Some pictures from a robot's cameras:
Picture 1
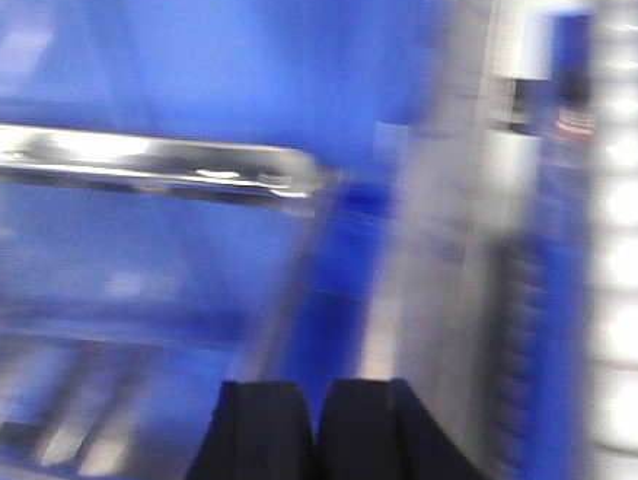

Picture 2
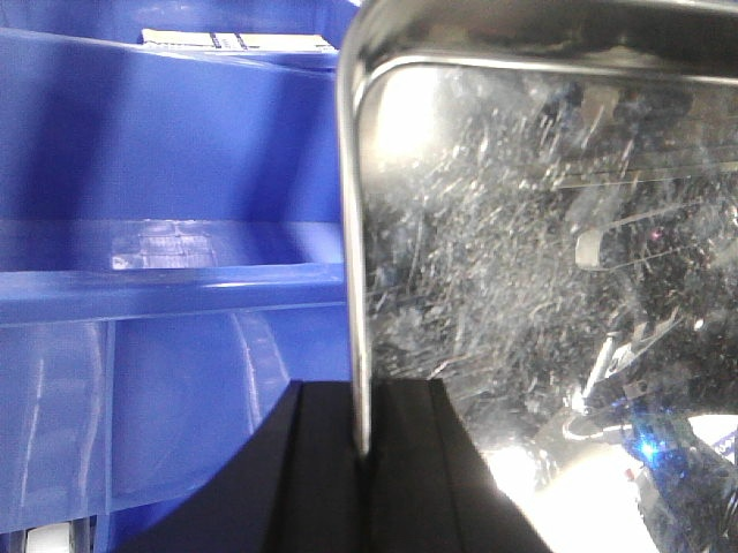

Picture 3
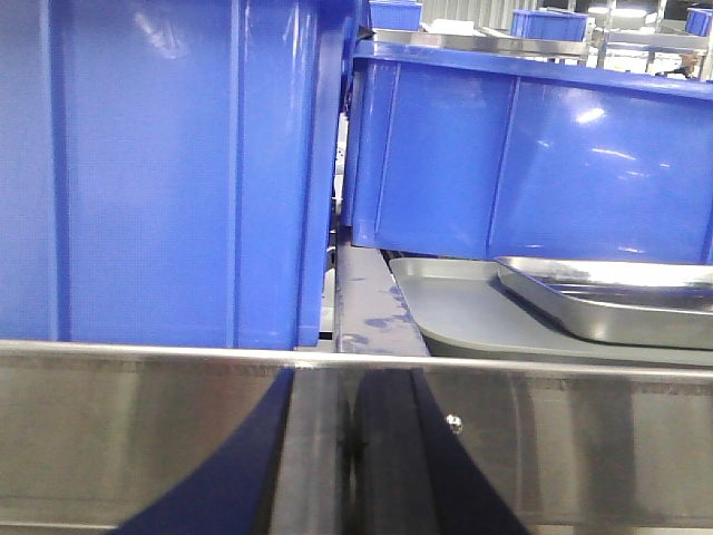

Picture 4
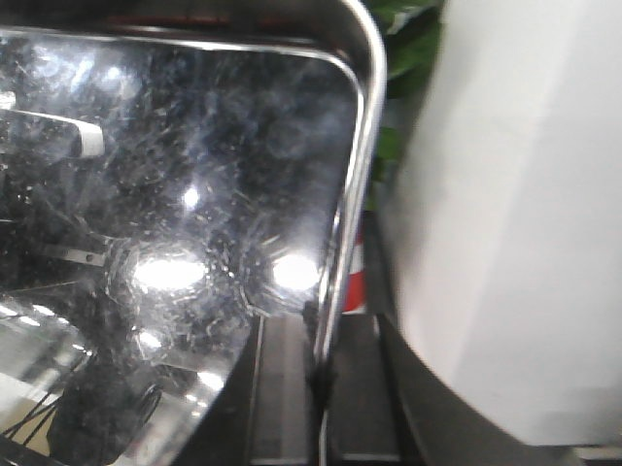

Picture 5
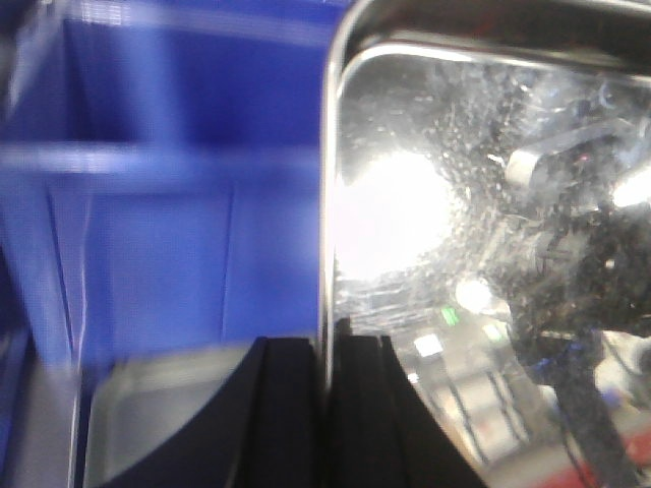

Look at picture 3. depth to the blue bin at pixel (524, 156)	483 mm
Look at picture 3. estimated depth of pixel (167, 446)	219 mm
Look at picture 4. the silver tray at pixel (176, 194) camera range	168 mm
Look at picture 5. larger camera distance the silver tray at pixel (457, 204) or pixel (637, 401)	pixel (637, 401)
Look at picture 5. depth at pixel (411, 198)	159 mm
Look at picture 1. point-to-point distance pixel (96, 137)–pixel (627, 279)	269 mm
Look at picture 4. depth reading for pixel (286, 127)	160 mm
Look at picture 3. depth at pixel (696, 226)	523 mm
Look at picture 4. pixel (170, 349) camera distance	165 mm
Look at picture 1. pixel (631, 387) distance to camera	281 mm
